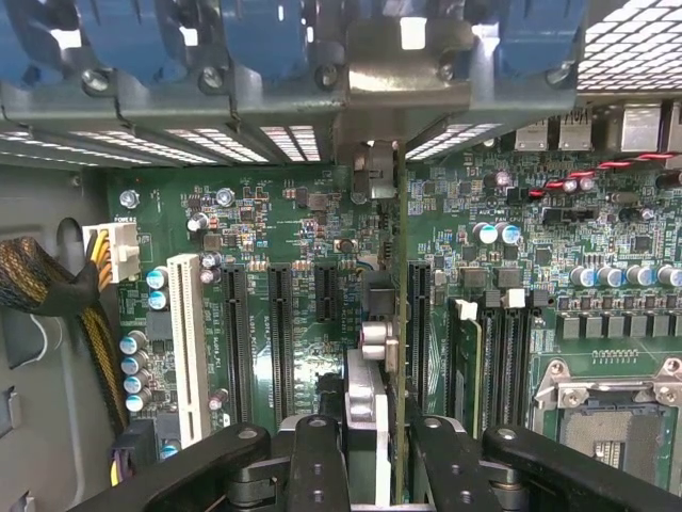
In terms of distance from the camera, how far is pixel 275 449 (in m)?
0.102

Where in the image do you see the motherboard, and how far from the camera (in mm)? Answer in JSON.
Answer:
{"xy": [266, 229], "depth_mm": 186}

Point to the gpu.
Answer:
[392,319]

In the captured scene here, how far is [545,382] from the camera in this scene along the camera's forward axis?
19.8cm

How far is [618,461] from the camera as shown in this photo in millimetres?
204

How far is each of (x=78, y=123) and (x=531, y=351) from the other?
0.640ft

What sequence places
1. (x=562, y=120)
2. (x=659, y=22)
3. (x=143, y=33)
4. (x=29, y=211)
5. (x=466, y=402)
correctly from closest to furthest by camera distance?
1. (x=143, y=33)
2. (x=659, y=22)
3. (x=29, y=211)
4. (x=562, y=120)
5. (x=466, y=402)

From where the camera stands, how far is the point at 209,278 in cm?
18.0

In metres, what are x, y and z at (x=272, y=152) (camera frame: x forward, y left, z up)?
(0.136, 0.022, 0.035)

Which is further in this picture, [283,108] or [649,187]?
[649,187]

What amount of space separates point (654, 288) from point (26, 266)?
249mm

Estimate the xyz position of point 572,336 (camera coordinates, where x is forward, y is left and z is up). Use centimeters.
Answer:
(19.1, -10.7, -3.5)

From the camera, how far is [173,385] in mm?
195

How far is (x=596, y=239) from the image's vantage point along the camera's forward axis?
0.190 metres

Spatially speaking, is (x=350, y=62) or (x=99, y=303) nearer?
(x=350, y=62)

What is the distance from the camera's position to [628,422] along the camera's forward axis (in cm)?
20.1

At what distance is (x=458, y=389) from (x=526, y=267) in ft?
0.211

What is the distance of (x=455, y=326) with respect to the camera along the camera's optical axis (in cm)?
18.9

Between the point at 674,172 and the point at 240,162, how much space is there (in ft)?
0.612
